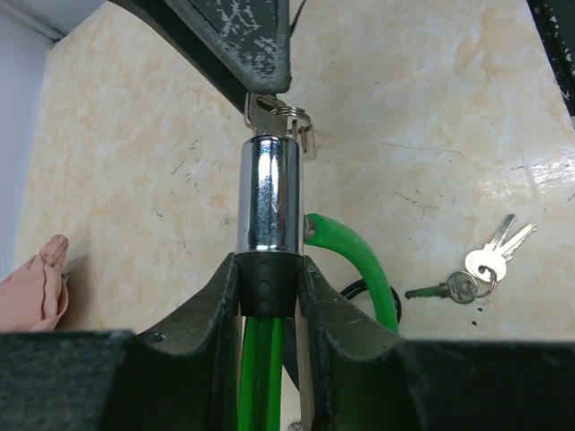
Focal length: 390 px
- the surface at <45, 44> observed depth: 750 millimetres
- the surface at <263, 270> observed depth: 115 millimetres
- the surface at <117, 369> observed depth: 35 millimetres
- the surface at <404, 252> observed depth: 265 millimetres
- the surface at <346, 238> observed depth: 161 millimetres
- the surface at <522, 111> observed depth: 248 millimetres
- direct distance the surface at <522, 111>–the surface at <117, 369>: 279 millimetres
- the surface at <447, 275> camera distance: 248 millimetres
